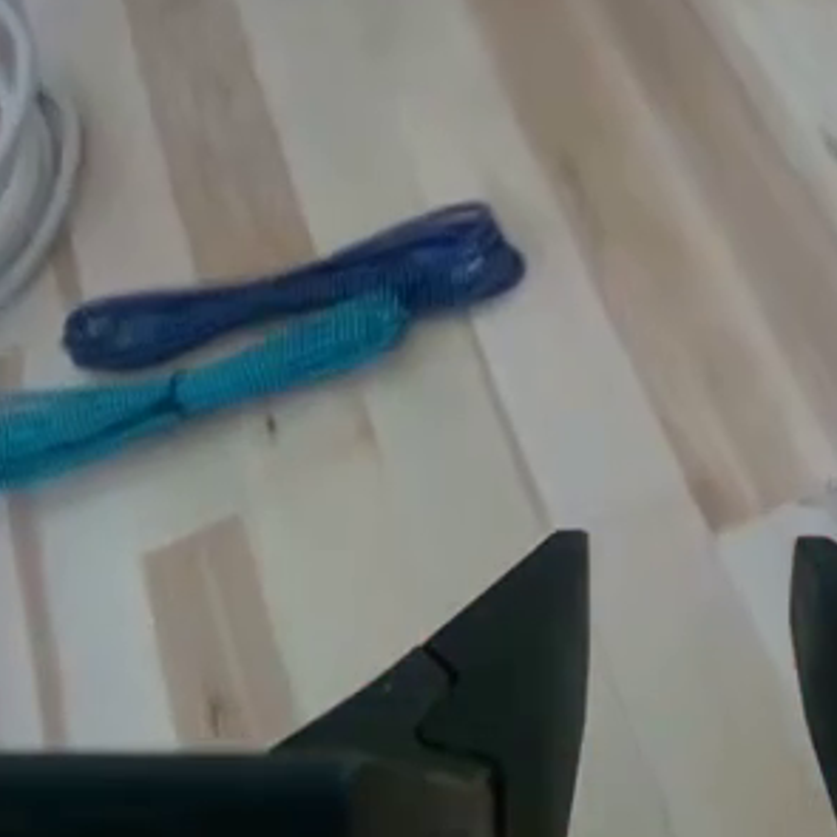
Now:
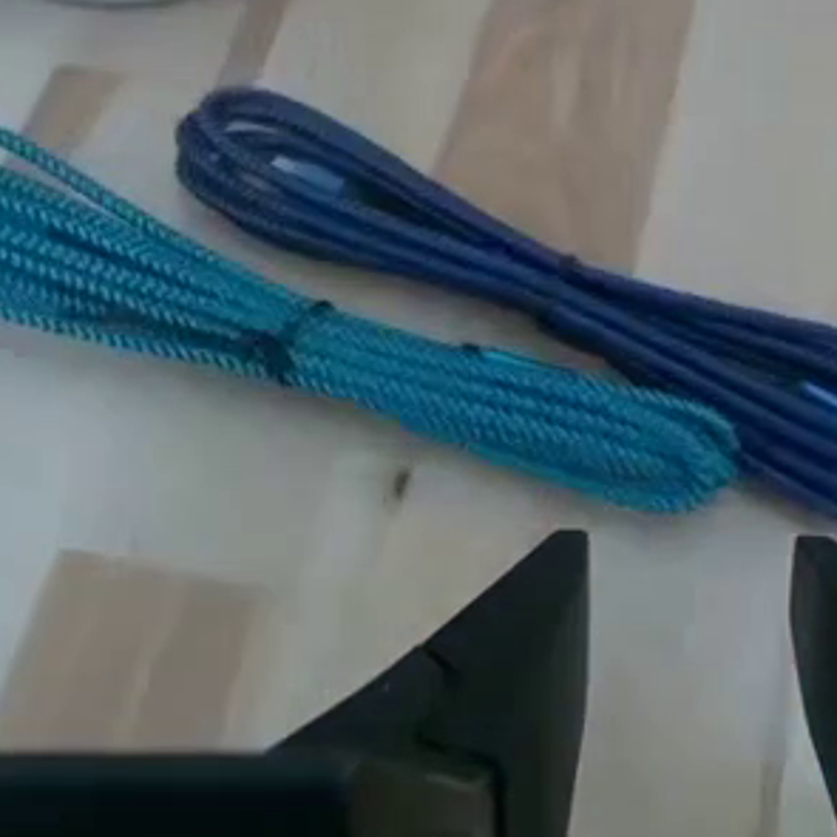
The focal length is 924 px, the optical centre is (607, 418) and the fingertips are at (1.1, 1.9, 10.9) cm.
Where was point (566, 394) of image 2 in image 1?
[310, 329]
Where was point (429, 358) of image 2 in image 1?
[242, 360]
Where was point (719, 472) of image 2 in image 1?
[397, 316]
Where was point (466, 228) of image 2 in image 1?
[228, 294]
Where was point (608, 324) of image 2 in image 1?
[312, 289]
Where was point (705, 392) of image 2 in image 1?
[370, 286]
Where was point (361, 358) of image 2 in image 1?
[212, 381]
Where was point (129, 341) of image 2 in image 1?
[104, 447]
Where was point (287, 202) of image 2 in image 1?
[138, 339]
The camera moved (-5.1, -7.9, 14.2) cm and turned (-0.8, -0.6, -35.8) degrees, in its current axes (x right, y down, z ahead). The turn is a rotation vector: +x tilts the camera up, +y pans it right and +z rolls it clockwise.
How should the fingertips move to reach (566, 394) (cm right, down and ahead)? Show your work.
Match in image 1: (310, 329)
Lens distortion: small
With the camera's turn undone = (310, 329) rotated by (0.8, 0.6, 35.8) degrees = (431, 163)
Parallax in y = 163 − 394 = -231 px
Pixels from centre = 163 − 418 = -255 px
Depth = (focal length × move down − pixels from centre × move ahead) / parallax = (924 × (-7.9) − (-255) × 14.2) / (-231) = (-7299.6 − (-3621)) / (-231) = -3678.6 / (-231) = 15.9 cm
Right of the camera = (x − centre x) × depth / focal length = (566 − 607) × 15.9 / 924 = -0.7 cm
Down from the camera = (y − centre y) × depth / focal length = (394 − 418) × 15.9 / 924 = -0.4 cm
Offset = (right, down, depth) − fingertips = (-0.7, -0.4, 15.9) − (1.1, 1.9, 10.9) = (-1.8, -2.3, 5.0) cm
Would closing now pinch that exact spot? no
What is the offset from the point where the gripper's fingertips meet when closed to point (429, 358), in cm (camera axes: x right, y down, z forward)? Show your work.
Match in image 1: (242, 360)
Lens distortion: small
With the camera's turn undone = (242, 360) rotated by (0.8, 0.6, 35.8) degrees = (358, 149)
Parallax in y = 149 − 358 = -209 px
Pixels from centre = 149 − 418 = -269 px
Depth = (focal length × move down − pixels from centre × move ahead) / parallax = (924 × (-7.9) − (-269) × 14.2) / (-209) = (-7299.6 − (-3819.8)) / (-209) = -3479.8 / (-209) = 16.6 cm
Right of the camera = (x − centre x) × depth / focal length = (429 − 607) × 16.6 / 924 = -3.2 cm
Down from the camera = (y − centre y) × depth / focal length = (358 − 418) × 16.6 / 924 = -1.1 cm
Offset = (right, down, depth) − fingertips = (-3.2, -1.1, 16.6) − (1.1, 1.9, 10.9) = (-4.3, -3.0, 5.7) cm
Would closing now pinch that exact spot? no
